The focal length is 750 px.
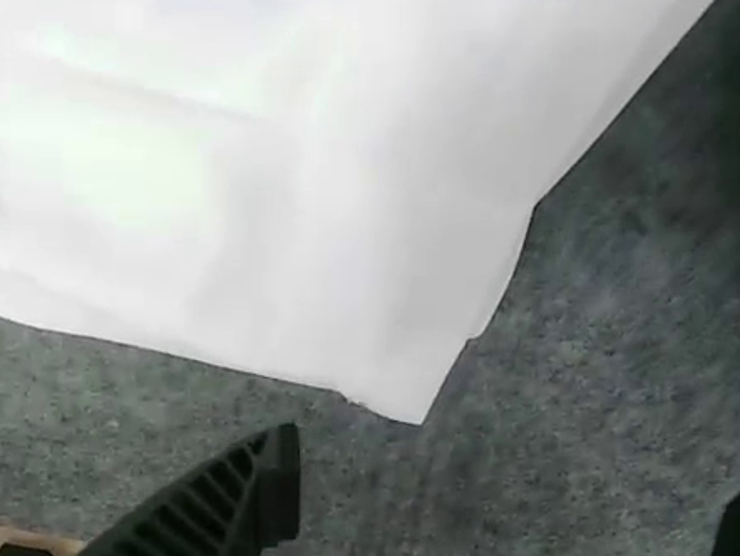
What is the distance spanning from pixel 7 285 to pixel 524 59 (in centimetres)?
12.1

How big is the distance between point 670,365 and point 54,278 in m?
0.140

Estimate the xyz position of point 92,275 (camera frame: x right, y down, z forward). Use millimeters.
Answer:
(-62, -1, 167)

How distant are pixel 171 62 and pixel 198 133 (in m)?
0.014

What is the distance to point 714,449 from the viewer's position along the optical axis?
0.594ft

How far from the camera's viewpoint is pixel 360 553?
19.8 centimetres

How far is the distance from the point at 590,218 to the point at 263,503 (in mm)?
90

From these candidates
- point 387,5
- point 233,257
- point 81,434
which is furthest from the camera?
point 81,434

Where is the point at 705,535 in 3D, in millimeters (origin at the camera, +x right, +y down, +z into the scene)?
(85, 65, 191)

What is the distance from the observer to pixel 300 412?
0.181 meters

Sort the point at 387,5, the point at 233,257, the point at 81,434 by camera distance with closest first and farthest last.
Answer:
the point at 387,5
the point at 233,257
the point at 81,434

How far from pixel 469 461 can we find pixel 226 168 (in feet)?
0.298

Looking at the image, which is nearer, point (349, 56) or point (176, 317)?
point (349, 56)

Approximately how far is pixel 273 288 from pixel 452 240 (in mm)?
41

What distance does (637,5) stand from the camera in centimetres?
14.3

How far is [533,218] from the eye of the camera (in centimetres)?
16.0

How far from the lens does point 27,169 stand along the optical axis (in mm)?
158

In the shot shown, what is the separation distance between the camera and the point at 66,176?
159 millimetres

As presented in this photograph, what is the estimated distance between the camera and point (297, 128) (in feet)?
0.503

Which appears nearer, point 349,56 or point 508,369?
point 349,56

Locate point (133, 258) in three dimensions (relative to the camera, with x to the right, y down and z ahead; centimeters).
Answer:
(-5.2, -0.4, 16.6)

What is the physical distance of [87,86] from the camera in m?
0.151

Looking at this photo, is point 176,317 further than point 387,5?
Yes
